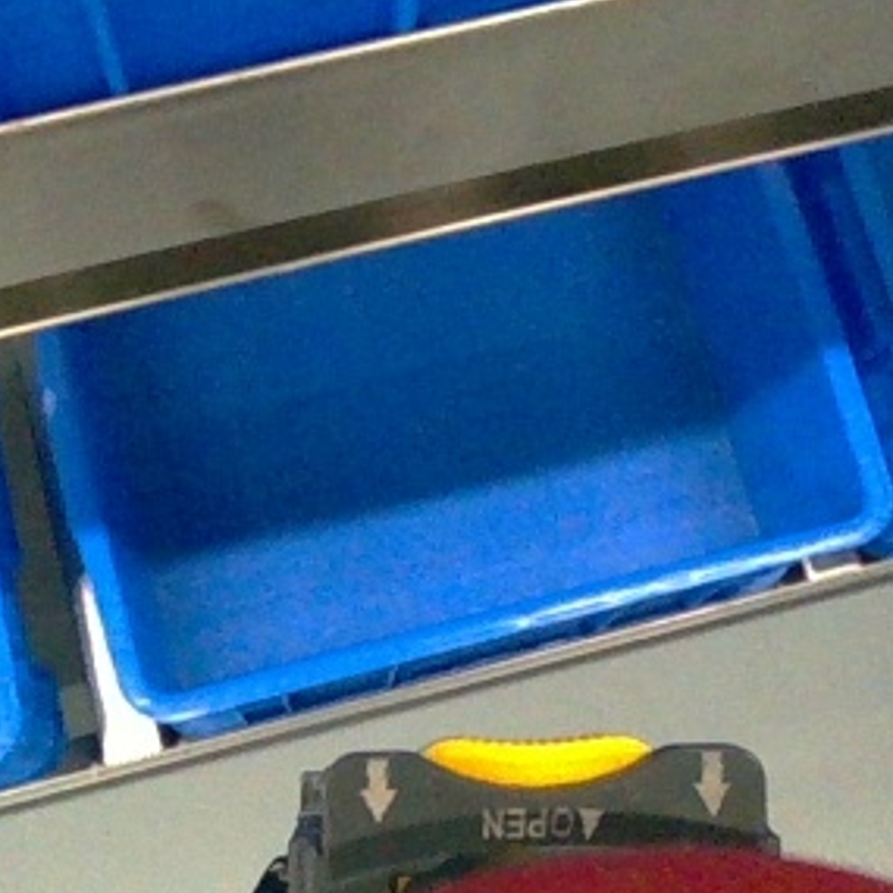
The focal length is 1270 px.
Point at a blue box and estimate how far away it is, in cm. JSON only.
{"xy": [371, 471], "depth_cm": 79.8}
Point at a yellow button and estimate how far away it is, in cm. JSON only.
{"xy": [593, 753], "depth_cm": 13.2}
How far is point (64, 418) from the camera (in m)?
0.64
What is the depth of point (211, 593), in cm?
77.6
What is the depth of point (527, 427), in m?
0.81
